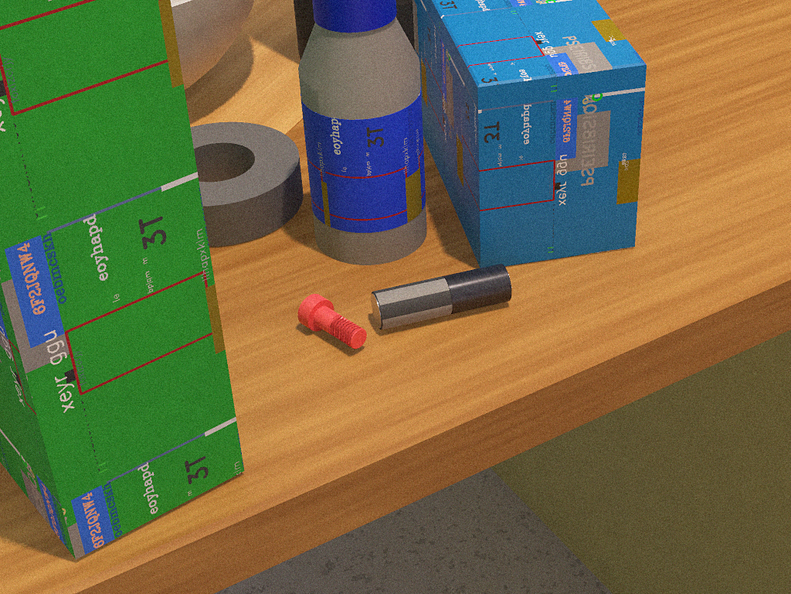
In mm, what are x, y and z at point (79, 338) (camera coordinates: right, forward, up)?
(-86, 366, -11)

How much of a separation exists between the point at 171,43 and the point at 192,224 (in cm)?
5.4

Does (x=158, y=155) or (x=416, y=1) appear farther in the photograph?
(x=416, y=1)

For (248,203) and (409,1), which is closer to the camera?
(248,203)

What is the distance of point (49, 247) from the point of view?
347 millimetres

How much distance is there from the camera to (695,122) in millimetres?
602

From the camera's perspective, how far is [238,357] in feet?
1.576

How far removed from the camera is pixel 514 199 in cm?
50.0

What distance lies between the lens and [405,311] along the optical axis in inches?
18.98

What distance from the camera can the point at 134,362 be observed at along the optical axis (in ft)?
1.253

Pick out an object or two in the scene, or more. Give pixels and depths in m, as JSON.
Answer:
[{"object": "battery", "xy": [441, 296], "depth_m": 0.485}, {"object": "bottle", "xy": [363, 133], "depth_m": 0.489}]

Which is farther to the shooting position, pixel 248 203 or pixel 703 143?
pixel 703 143

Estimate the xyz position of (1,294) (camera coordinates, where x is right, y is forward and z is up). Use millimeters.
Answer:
(-102, 348, 1)

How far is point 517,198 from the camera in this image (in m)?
0.500

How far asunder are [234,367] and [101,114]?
0.155 metres

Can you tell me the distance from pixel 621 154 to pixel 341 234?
0.362ft

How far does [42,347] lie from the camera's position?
0.360 metres
